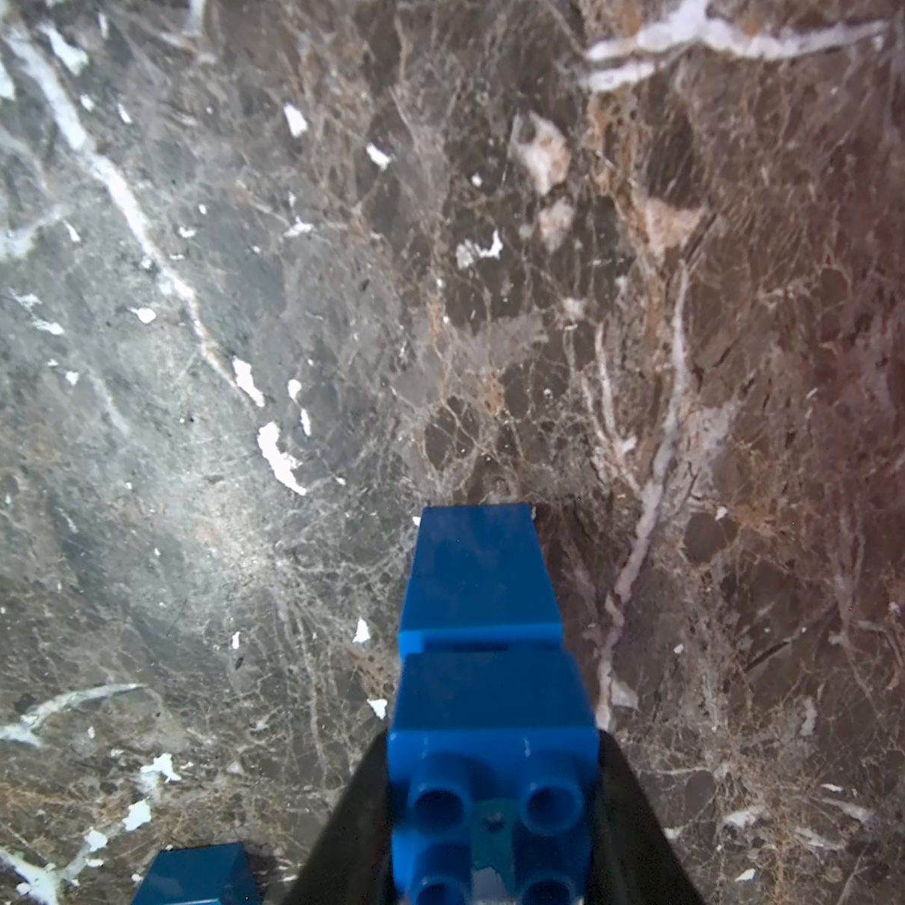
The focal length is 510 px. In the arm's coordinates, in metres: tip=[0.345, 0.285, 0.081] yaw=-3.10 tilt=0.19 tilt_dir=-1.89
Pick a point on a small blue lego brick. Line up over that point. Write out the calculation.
Small blue lego brick: pixel (192, 875)
Going straight down, the gripper lands at: (487, 753)
Error right in the image ≈ -0.102 m
Error up in the image ≈ -0.107 m
Image right, in the arm's axes = (cos(yaw), sin(yaw)) = (cos(-3.10), sin(-3.10)) = (-0.999, -0.042)
Image up, in the arm's axes = (-sin(yaw), cos(yaw)) = (0.042, -0.999)
Move = error right * image right + error up * image up = -0.102 * (-0.999, -0.042) + (-0.107) * (0.042, -0.999) = (0.097, 0.111) m
New position = tip + move = (0.345, 0.285) + (0.097, 0.111) = (0.442, 0.396) m
Distance to move = sqrt(0.097^2 + 0.111^2) = 0.147 m
Lined up to begin with (within 0.02 m)? 0.147 >= 0.02, so no
